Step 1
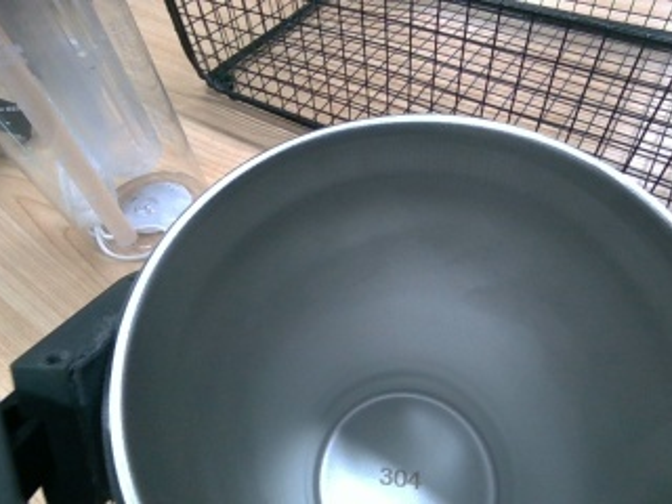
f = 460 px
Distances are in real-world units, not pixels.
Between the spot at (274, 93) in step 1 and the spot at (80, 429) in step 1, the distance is 29.3cm.
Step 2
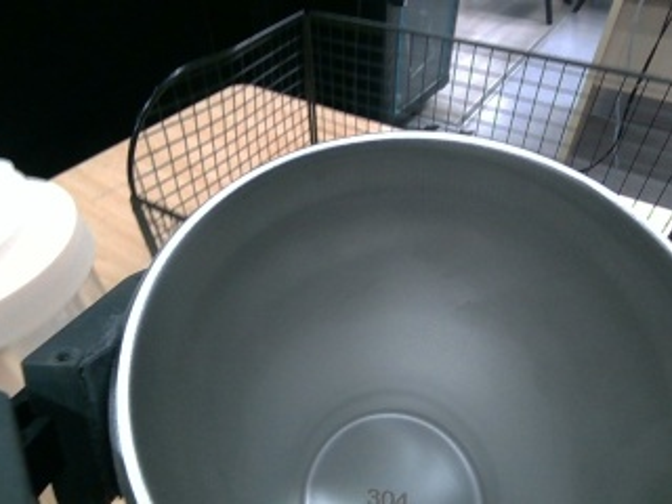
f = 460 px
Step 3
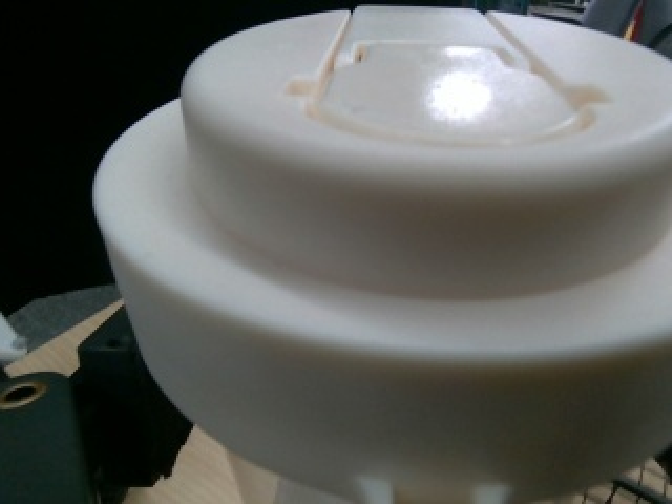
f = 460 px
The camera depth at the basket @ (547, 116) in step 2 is 180.5cm.
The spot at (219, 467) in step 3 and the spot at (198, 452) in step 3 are 2.0cm apart.
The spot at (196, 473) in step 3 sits 31.7cm from the camera.
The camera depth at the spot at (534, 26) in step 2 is 282.0cm.
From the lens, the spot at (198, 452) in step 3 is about 32.8cm away.
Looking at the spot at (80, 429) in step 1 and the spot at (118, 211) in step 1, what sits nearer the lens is the spot at (80, 429) in step 1.
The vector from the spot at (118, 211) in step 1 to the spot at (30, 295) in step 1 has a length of 7.6cm.
